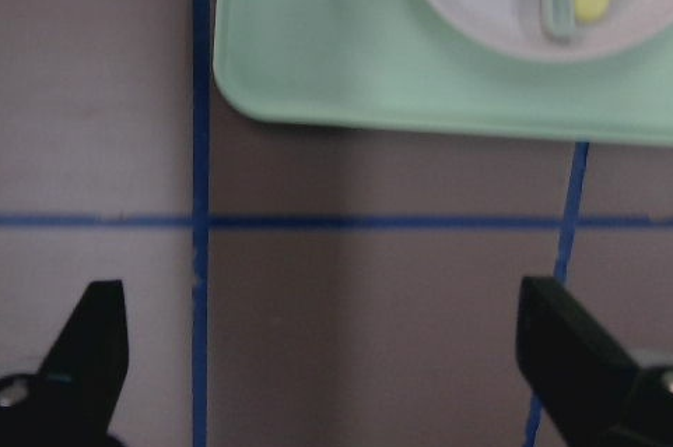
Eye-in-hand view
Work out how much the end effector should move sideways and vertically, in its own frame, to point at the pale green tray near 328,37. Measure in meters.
0.015 m right, 0.051 m up
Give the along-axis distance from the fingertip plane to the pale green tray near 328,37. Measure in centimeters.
23.2 cm
